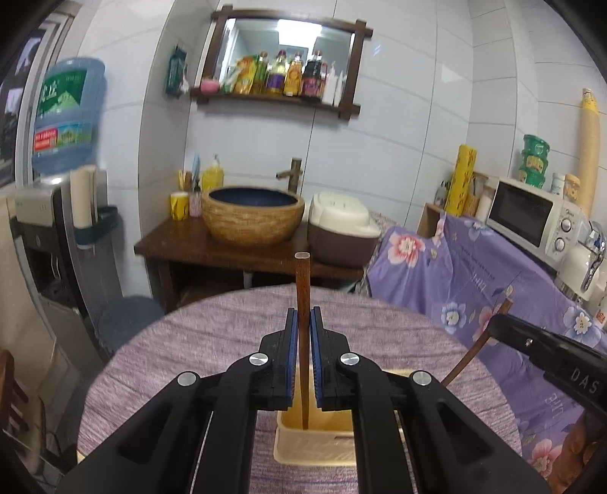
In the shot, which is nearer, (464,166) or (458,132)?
(464,166)

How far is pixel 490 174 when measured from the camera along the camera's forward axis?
2.777 ft

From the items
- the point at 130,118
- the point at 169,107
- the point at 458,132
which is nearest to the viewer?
the point at 130,118

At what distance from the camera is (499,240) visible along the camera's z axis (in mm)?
666

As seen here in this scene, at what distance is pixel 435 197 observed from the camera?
45.35 inches

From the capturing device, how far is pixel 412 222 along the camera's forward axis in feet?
3.975

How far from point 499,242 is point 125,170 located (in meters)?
1.384

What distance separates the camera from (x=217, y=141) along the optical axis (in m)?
0.942

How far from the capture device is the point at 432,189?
1131 millimetres

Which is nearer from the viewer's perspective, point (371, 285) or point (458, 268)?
point (371, 285)

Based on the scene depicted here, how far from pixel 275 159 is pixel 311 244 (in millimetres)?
513

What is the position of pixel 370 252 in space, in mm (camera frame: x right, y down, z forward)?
(217, -10, 736)

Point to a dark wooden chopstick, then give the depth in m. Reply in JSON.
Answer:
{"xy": [302, 288], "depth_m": 0.114}

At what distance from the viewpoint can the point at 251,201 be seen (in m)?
0.949

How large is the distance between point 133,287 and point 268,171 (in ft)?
2.649

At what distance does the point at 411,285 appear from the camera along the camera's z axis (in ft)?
2.413

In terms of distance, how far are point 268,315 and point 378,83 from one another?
1128mm

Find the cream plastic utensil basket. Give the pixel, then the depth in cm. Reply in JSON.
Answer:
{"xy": [315, 448], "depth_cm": 17.0}

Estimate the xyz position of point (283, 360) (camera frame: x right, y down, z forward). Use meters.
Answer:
(-0.008, 0.040, 0.082)
